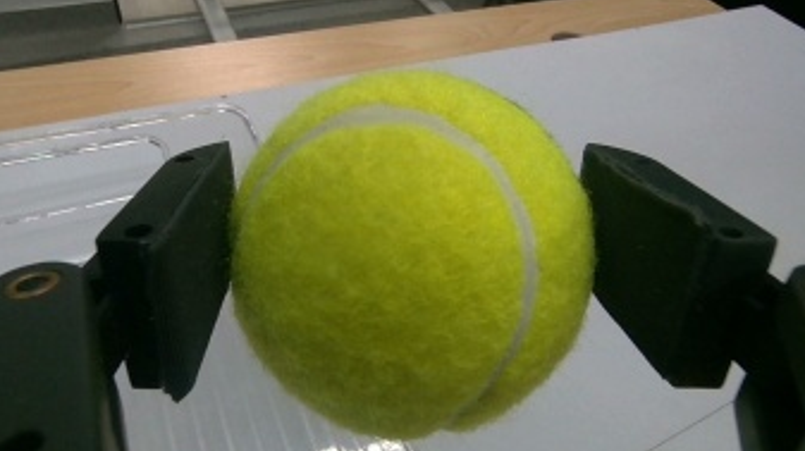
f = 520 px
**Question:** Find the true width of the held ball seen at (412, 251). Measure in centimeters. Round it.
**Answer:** 7

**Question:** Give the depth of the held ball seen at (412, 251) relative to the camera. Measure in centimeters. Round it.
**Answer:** 8

